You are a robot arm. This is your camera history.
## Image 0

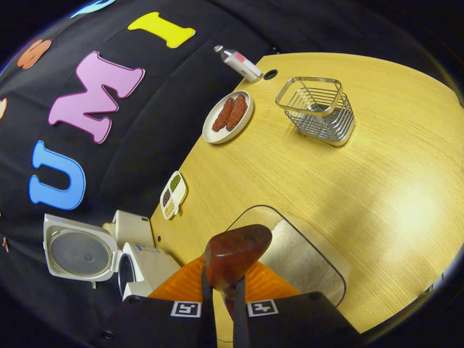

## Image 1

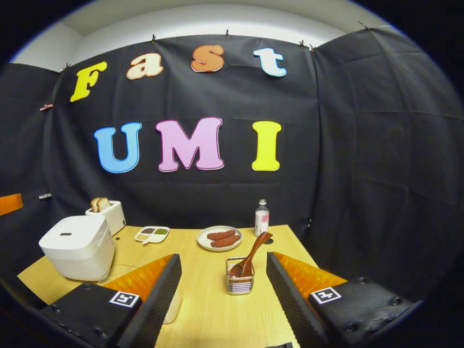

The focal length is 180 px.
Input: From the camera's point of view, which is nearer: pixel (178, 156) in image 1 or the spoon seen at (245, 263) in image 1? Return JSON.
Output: {"estimate": "spoon seen at (245, 263) in image 1"}
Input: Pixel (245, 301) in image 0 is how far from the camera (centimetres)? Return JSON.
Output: {"estimate_cm": 7}
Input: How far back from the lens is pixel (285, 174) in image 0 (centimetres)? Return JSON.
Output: {"estimate_cm": 31}
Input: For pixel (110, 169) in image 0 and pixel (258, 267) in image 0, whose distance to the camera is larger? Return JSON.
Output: {"estimate": "pixel (110, 169) in image 0"}
